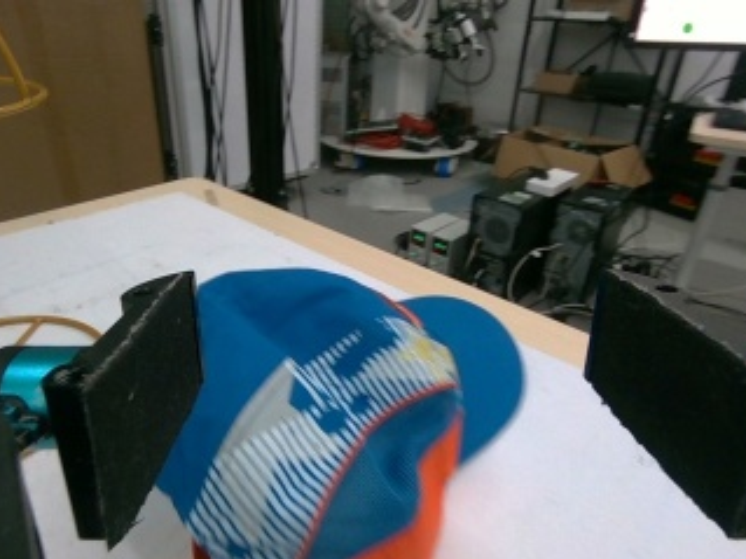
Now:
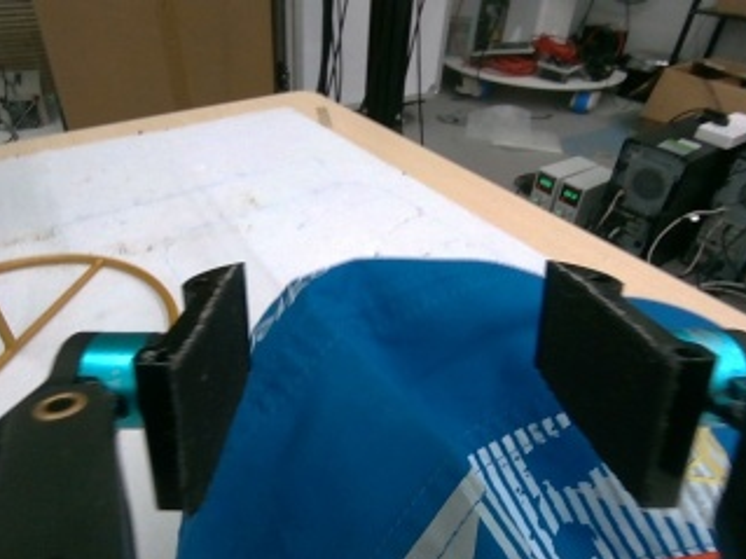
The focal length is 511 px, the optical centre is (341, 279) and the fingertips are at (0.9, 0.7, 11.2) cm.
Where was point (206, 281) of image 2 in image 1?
[147, 291]
